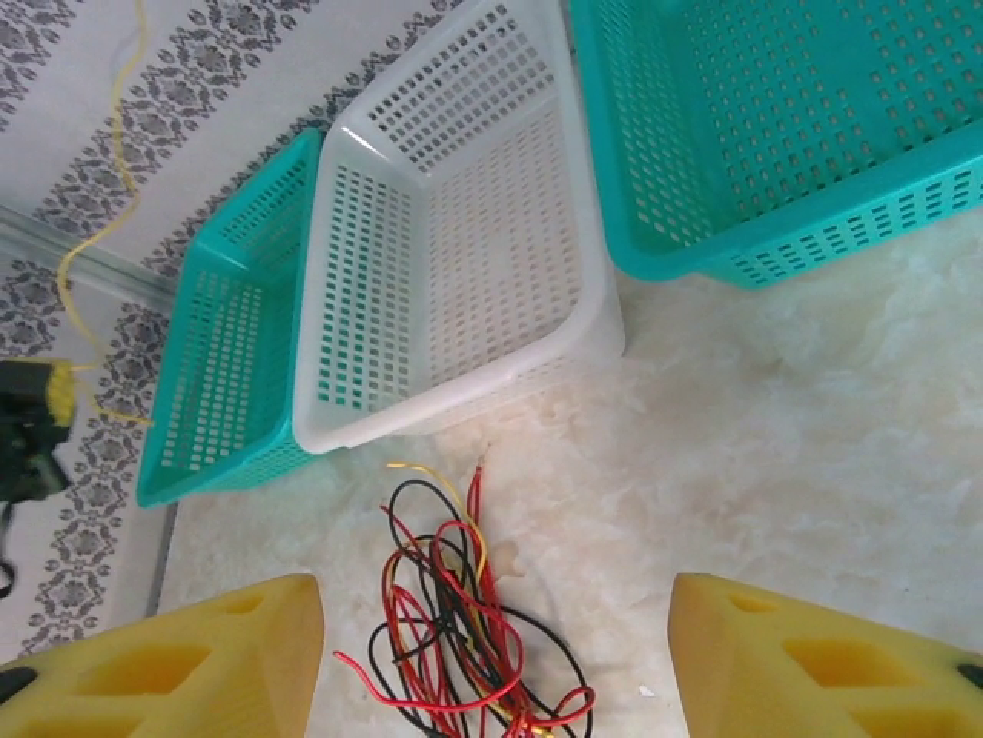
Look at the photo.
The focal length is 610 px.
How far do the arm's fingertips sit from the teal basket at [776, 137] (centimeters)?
about 39.0 centimeters
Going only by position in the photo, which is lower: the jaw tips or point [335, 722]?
point [335, 722]
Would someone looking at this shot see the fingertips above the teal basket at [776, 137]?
no
